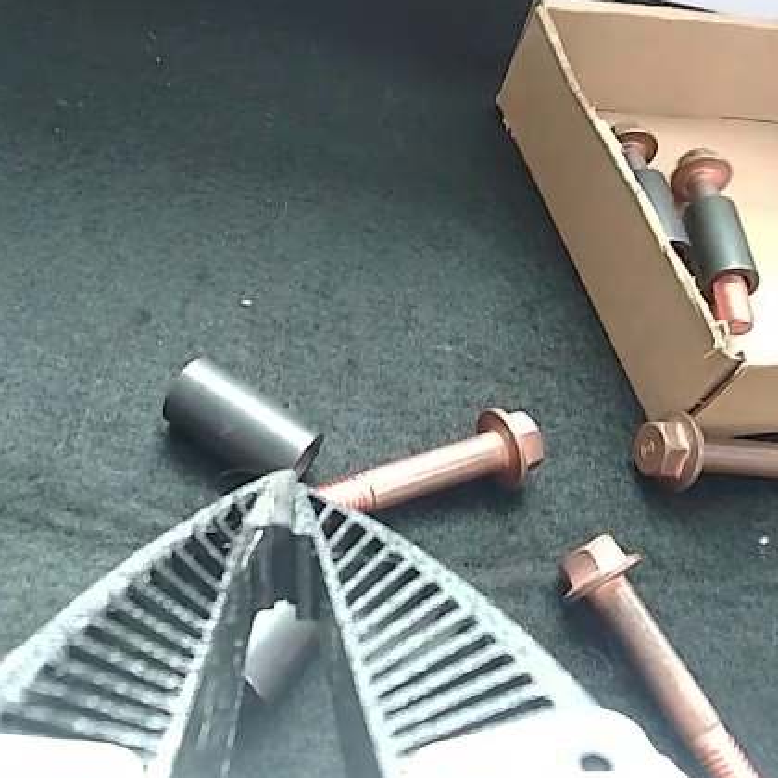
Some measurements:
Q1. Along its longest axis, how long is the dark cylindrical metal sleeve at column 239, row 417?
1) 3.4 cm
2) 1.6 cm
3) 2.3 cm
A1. 1

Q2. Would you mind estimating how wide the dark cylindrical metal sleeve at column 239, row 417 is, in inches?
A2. 0.7 in

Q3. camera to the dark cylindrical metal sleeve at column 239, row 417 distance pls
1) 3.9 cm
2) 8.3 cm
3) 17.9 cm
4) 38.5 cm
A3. 3

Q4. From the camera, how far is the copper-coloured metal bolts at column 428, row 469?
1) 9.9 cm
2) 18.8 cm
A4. 2

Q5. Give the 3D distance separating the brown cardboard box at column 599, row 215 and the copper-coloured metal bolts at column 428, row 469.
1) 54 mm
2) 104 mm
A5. 2

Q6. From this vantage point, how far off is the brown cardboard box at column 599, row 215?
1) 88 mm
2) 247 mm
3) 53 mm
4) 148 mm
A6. 2

